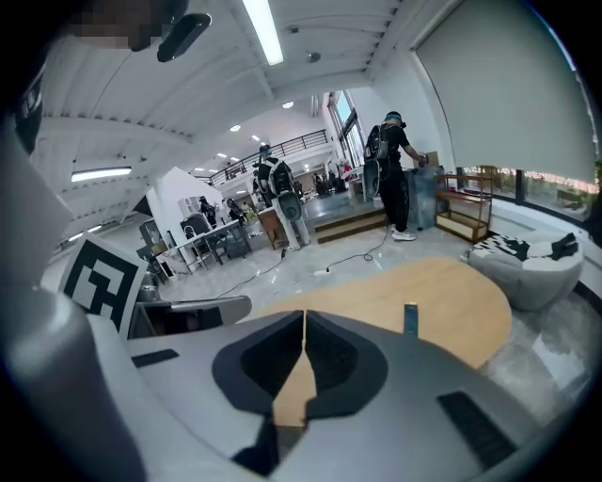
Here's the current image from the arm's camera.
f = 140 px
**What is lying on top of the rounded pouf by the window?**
A black and white cloth

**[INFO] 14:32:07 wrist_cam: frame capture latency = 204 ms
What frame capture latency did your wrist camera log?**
The logged frame capture latency was 204 ms.

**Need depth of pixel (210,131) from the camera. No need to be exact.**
2.1 m or so.

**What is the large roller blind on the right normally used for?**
Blocking light from the window

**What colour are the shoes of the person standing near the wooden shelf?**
White

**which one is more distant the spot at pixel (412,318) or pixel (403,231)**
I'd go with pixel (403,231).

